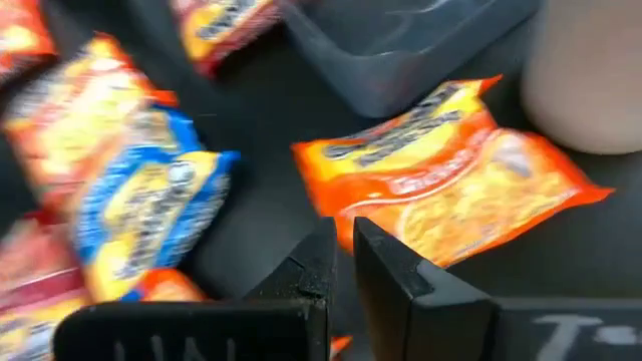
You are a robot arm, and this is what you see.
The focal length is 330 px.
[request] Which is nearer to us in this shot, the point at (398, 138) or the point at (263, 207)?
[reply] the point at (398, 138)
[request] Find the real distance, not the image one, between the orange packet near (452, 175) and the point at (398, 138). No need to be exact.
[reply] 4cm
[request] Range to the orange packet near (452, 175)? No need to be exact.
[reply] 18cm
